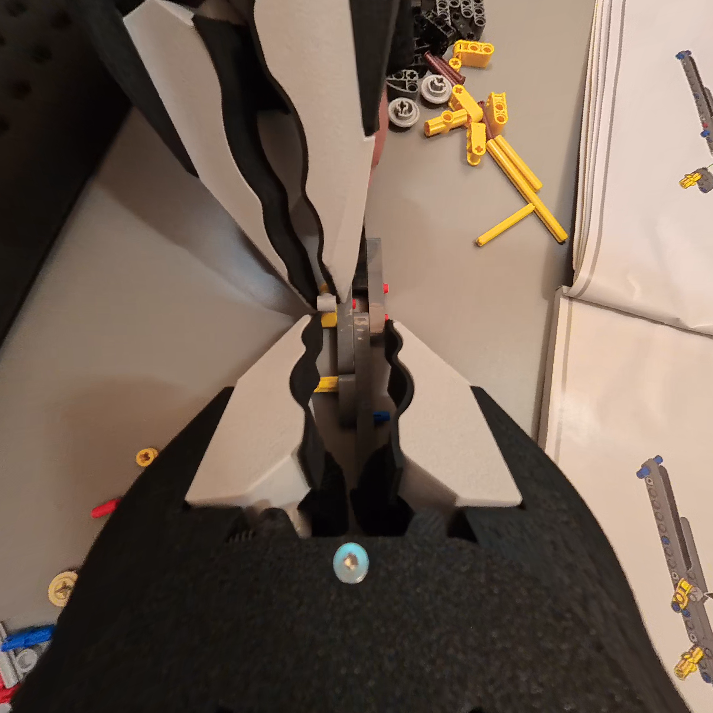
Give me the range from the camera to the spot at pixel (208, 491). Give it in mm. Tell me briefly.
=> It's roughly 64 mm from the lens.
what is distance of the spot at pixel (663, 27) to the camera
Give it in mm. Tell me briefly.
=> It's 194 mm away.
is the spot at pixel (246, 398) nearer to camera compared to the spot at pixel (617, 183)
Write 1 for yes and 0 for no.
=> 1
how far away is the spot at pixel (184, 110) from the camera in this shot
Give it in mm. Tell me briefly.
=> 95 mm, roughly.
How far away does the spot at pixel (657, 491) sit from the point where this was shot in mm? Tell me briefly.
=> Its depth is about 143 mm.
